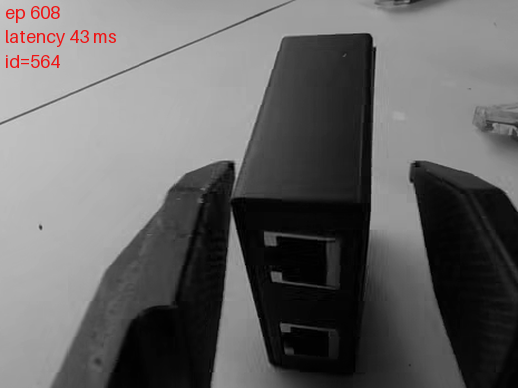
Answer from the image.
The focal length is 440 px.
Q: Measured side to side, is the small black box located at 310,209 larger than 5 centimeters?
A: no
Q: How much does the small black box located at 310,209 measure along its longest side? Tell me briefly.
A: Probably 8.7 centimeters.
